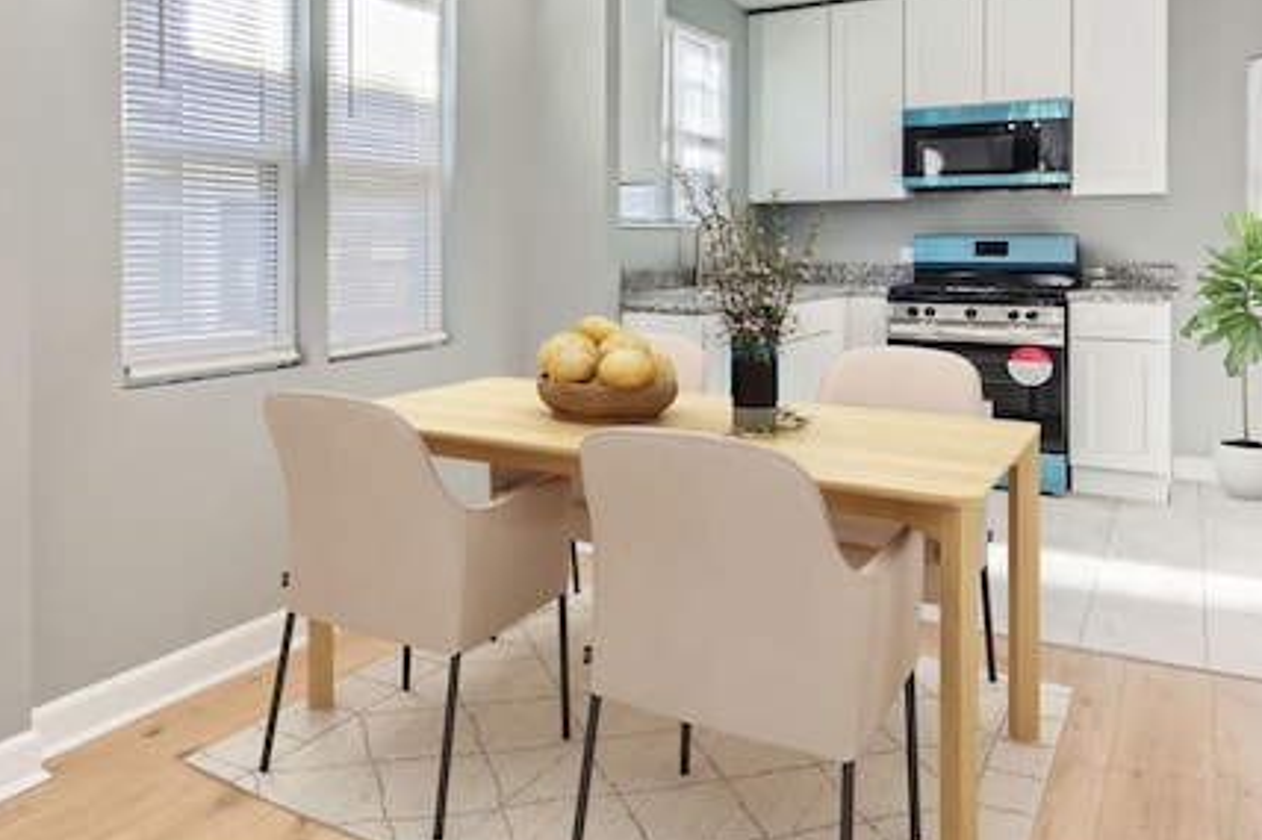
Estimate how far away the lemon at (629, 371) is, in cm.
235.2
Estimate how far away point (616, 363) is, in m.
2.389
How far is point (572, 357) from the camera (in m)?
2.410
